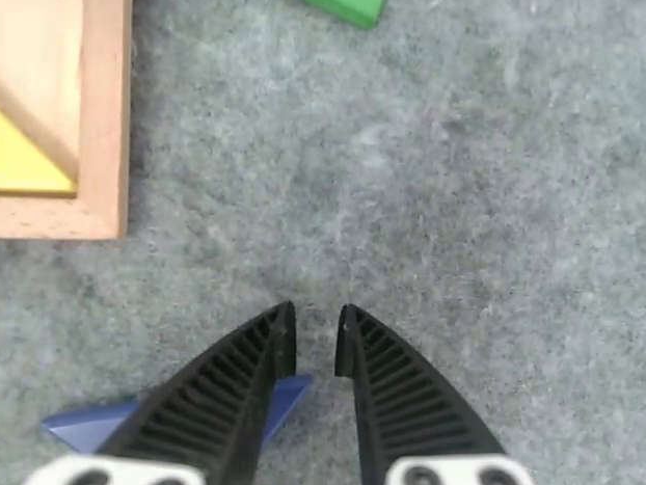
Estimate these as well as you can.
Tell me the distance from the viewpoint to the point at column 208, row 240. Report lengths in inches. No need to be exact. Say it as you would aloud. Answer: five inches
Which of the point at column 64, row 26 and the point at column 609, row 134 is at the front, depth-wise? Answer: the point at column 64, row 26
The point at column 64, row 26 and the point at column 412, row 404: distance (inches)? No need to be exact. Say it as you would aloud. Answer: five inches
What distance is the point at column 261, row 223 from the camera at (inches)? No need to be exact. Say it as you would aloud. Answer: five inches
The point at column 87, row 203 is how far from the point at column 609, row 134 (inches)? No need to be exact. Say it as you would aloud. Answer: seven inches
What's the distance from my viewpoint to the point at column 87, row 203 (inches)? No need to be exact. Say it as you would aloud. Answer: five inches
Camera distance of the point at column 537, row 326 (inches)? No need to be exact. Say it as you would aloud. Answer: six inches
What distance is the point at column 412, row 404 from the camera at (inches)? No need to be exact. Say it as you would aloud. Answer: four inches
